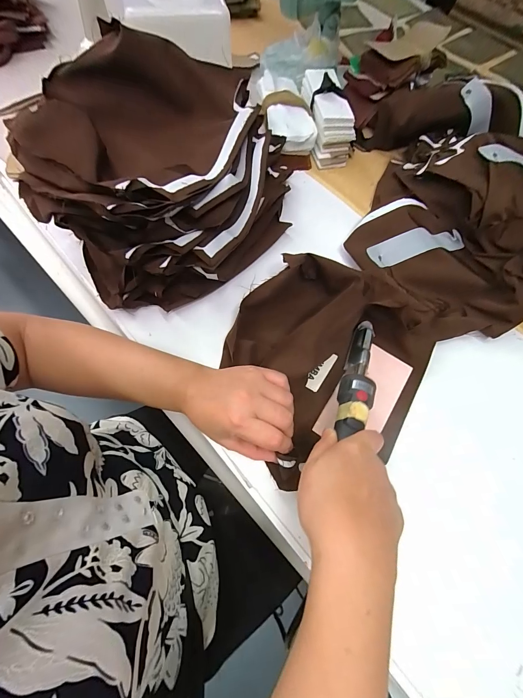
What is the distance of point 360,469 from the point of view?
24.0 centimetres

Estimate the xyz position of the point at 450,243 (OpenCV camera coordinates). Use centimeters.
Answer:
(29.0, -16.2, 47.1)

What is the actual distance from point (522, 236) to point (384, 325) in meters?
0.223

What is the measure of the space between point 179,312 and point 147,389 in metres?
0.121

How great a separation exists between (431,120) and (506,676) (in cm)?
72.4

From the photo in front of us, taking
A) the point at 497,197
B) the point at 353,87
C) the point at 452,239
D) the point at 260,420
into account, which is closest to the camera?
the point at 260,420

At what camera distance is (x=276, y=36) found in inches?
28.80

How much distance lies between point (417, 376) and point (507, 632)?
0.263 metres

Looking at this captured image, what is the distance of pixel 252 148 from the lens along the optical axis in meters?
0.436

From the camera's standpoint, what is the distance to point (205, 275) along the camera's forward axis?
0.398 m

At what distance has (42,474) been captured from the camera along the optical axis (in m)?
0.218

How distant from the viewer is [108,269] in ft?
1.307

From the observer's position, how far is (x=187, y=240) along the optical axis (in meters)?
0.369

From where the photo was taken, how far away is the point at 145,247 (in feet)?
1.143

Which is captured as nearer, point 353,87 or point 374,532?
point 374,532

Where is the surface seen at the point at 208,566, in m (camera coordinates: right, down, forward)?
(-0.071, 0.292, 0.412)

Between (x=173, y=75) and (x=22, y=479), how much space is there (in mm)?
501

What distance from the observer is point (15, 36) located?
2.108ft

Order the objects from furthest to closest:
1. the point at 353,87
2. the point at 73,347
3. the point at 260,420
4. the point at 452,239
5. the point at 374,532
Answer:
1. the point at 353,87
2. the point at 452,239
3. the point at 73,347
4. the point at 260,420
5. the point at 374,532

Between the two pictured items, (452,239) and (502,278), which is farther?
(452,239)

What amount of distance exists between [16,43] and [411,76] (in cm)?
80.3

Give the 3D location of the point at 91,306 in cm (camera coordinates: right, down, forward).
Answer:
(-27.0, -6.7, 48.8)

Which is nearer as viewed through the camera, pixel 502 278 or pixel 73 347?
pixel 73 347
